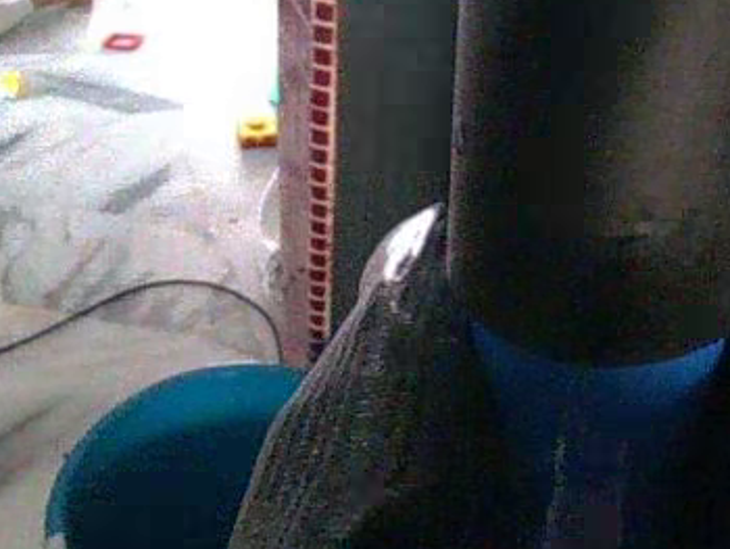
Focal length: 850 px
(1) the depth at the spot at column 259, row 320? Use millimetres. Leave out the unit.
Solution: 1193
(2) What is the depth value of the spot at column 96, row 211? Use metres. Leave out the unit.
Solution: 1.372
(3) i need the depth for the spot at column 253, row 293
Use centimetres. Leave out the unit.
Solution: 123.4
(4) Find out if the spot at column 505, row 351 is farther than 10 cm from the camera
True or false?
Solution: false
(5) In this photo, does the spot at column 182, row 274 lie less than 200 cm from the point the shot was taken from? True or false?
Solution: true
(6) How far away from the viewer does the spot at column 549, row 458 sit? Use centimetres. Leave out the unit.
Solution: 6.9
